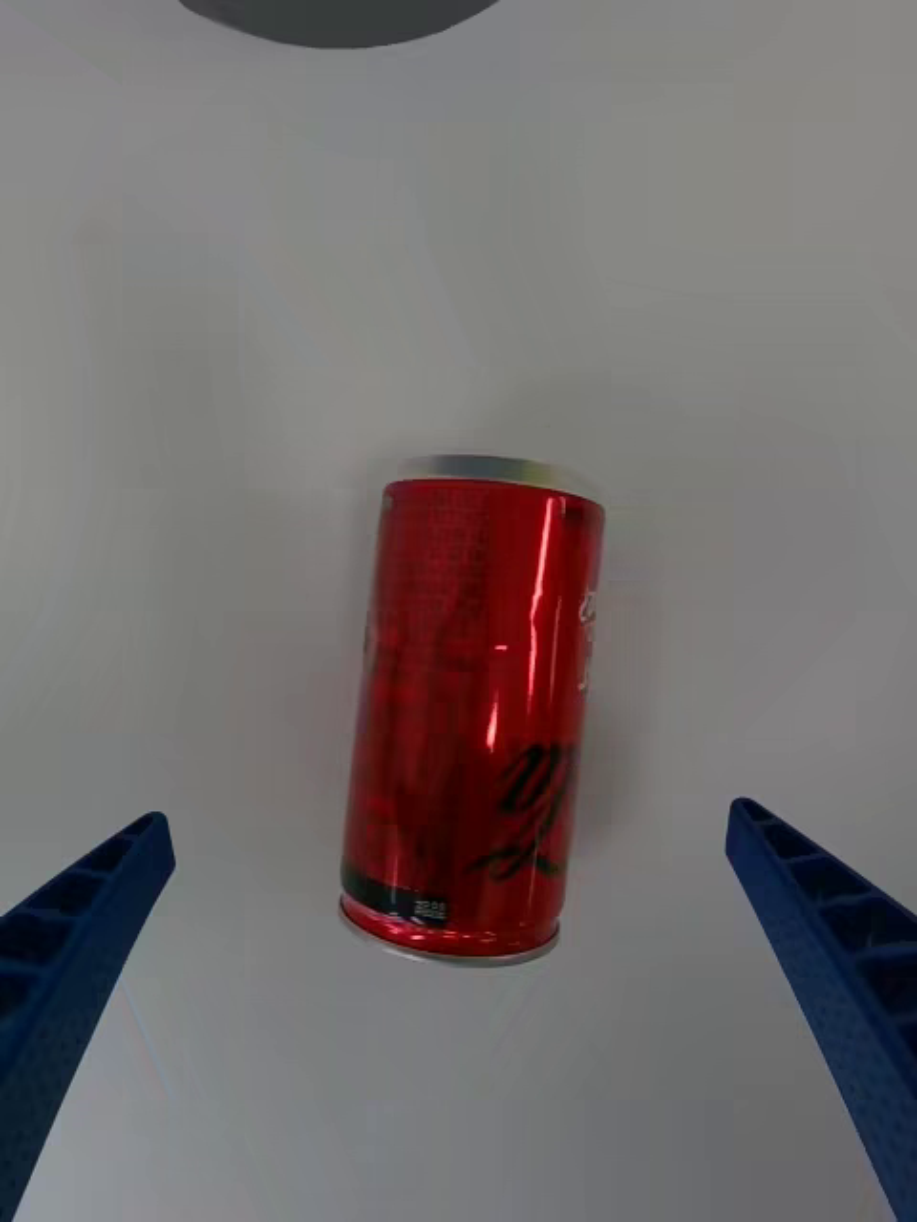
> How long is the small red can at [480, 707] from one end to the other?
A) 2.0 inches B) 4.0 inches C) 2.8 inches
B)
> Give the depth of the small red can at [480, 707] relative to the camera.
A) 10.2 inches B) 6.0 inches
B)
> Would you mind estimating how wide the small red can at [480, 707] is?
A) 0.9 inches B) 1.9 inches
B)
